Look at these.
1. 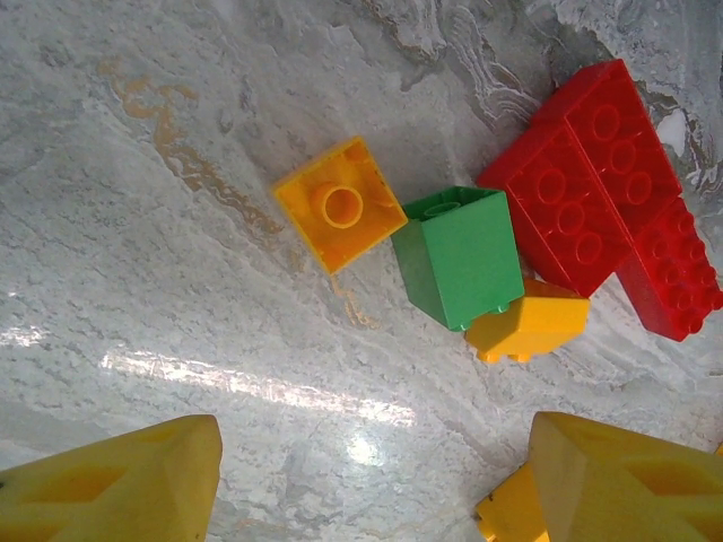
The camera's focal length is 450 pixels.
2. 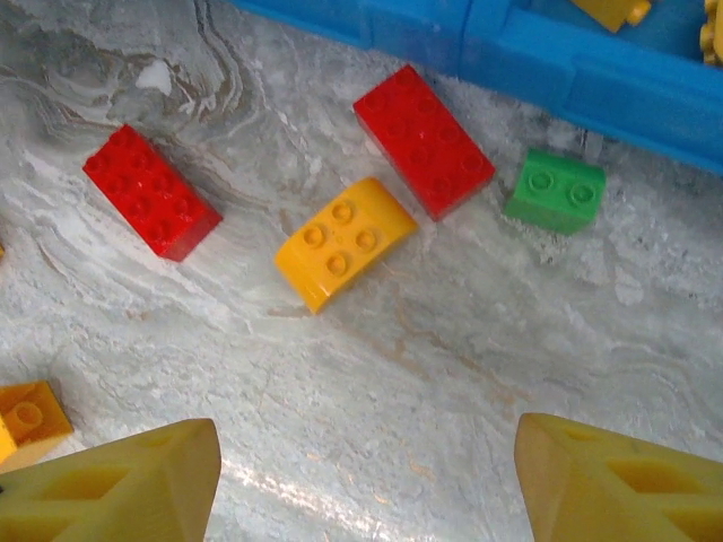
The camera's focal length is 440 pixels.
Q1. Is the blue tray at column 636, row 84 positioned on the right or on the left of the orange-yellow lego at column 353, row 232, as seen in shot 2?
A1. Right

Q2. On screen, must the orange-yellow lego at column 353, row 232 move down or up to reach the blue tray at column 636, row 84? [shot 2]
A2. Up

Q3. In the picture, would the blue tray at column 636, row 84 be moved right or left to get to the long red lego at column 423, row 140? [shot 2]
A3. Left

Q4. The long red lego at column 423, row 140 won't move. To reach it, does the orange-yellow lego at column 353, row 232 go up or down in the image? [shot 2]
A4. Up

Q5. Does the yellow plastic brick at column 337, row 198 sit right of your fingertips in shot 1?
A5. No

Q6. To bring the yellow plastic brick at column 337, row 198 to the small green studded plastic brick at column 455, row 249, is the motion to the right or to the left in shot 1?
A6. Right

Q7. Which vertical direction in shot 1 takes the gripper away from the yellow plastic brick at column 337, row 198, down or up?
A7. Down

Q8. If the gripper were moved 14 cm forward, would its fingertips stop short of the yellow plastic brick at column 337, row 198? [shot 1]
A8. No

